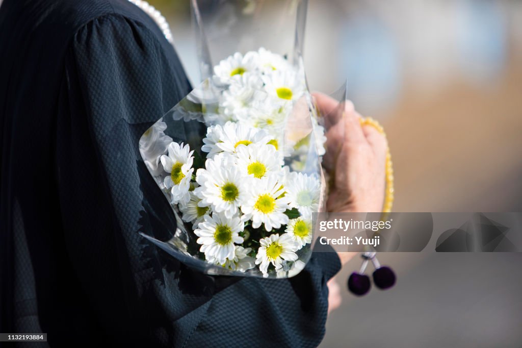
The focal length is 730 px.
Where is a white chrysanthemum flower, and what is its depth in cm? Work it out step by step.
Pixel: (222, 185)
Endpoints: (214, 156), (231, 217)
Span in pixels = sqrt((231 - 214)**2 + (217 - 156)**2) = 63 px
Actual span ~ 5.0 cm
Distance = focal length * actual span / span in pixels = 730 * 5.0 / 63 = 57.9 cm
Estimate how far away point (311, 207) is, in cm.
60.5
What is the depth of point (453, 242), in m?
0.86
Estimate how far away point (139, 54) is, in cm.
62.2
